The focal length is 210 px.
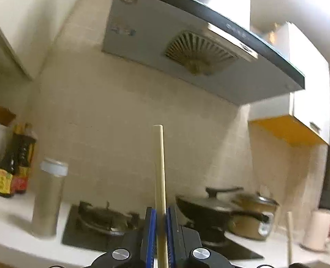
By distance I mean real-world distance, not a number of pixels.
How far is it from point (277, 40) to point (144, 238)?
4.835 feet

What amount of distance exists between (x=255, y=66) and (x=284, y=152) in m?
0.892

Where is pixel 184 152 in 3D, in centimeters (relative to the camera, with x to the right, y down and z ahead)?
(10.4, 9.8, 112.1)

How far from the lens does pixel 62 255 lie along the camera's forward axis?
1.223 ft

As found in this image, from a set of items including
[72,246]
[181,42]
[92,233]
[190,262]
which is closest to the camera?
[190,262]

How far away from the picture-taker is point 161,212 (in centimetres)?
11.8

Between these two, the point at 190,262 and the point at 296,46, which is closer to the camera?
the point at 190,262

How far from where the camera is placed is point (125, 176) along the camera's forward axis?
100.1 cm

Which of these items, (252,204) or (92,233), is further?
(252,204)

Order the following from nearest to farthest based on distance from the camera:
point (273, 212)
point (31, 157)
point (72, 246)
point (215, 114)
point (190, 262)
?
point (190, 262), point (72, 246), point (31, 157), point (273, 212), point (215, 114)

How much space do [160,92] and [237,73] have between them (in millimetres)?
412

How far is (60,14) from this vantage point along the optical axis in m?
0.834

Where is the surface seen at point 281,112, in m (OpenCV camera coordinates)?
(0.641, -0.137, 1.035)

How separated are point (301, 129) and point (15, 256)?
1.414 metres

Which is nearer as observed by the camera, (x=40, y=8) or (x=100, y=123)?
(x=40, y=8)

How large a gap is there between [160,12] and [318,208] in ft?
5.503

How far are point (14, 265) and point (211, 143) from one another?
1.093m

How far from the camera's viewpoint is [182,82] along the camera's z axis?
115.7 cm

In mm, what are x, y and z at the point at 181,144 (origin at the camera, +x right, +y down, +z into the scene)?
(88, 54, 1120)

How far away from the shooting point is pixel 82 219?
63.0cm

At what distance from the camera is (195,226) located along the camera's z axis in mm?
823

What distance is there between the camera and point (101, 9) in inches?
40.82

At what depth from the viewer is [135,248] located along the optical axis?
3.21 inches
